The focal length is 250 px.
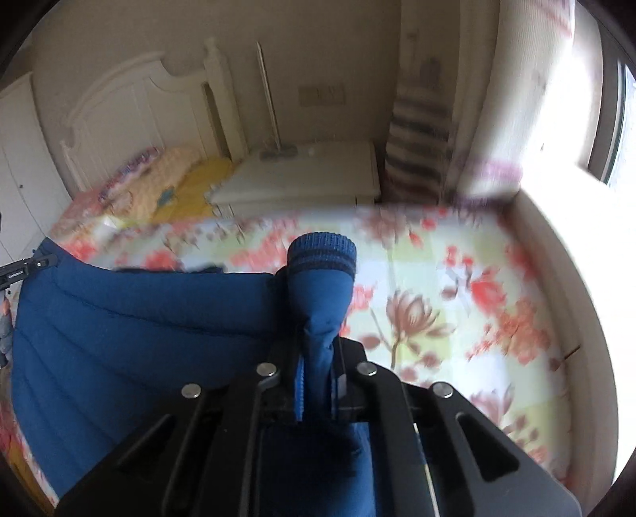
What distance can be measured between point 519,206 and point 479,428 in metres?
0.34

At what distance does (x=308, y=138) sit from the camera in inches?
35.60

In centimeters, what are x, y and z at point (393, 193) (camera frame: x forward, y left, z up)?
(68.0, -22.5, 20.0)

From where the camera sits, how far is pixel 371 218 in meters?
0.32

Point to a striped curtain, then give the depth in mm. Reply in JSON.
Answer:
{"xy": [417, 143], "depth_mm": 560}

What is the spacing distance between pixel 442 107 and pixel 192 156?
0.98 meters

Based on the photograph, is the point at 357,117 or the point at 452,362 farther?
the point at 357,117

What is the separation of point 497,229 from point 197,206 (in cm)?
81.0

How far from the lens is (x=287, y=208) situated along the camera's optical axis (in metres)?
0.71

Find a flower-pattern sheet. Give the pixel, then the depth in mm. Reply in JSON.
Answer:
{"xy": [457, 302], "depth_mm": 220}

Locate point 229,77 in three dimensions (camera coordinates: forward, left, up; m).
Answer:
(0.720, 0.345, 0.723)

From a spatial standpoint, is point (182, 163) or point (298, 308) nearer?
point (298, 308)

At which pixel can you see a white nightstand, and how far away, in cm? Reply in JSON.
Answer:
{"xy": [301, 179], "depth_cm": 71.6}

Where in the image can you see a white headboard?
(119, 119)

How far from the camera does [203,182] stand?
32.75 inches

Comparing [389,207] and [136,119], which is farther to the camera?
[136,119]

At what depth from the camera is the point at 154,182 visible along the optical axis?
76.5 cm

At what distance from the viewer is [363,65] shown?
665 millimetres

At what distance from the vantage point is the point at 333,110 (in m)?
0.82

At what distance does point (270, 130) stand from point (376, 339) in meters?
0.95

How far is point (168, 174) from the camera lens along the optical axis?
80.9 centimetres
